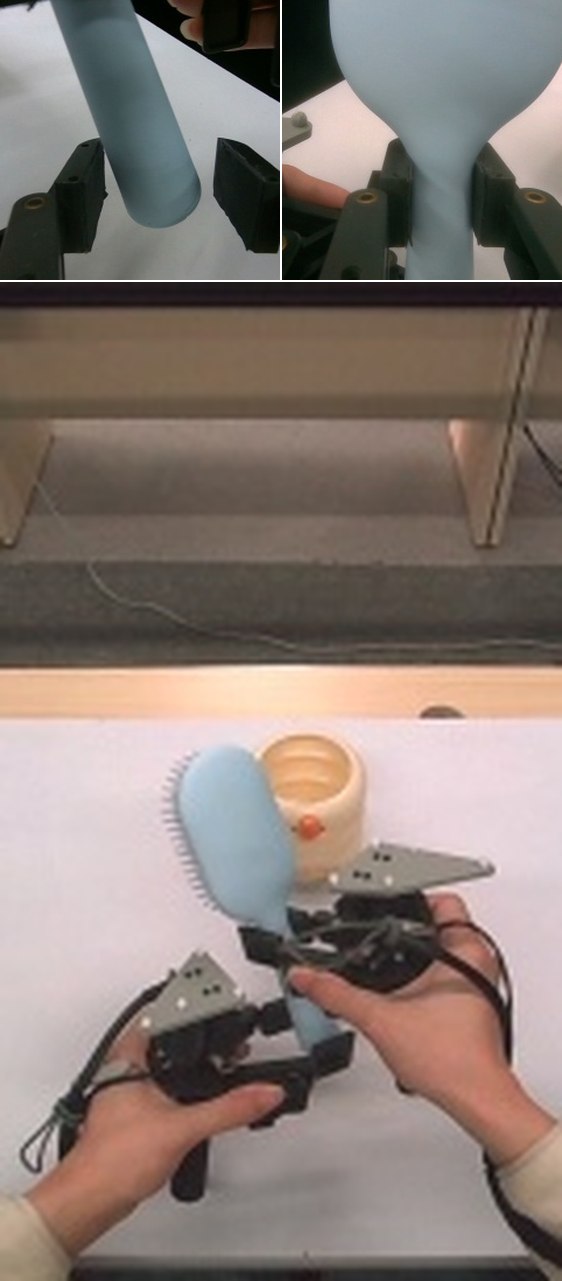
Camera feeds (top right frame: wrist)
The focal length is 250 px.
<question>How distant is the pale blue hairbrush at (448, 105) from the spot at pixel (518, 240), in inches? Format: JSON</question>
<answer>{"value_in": 1.7}</answer>
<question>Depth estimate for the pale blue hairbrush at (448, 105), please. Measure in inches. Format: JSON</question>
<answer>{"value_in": 3.0}</answer>
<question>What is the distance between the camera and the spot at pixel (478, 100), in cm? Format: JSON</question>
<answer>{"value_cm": 7.5}</answer>
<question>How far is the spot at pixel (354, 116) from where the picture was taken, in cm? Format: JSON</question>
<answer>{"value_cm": 35.5}</answer>
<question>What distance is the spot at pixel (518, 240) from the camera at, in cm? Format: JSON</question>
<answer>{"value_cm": 6.9}</answer>
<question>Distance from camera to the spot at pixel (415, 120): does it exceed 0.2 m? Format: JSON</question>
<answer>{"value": false}</answer>
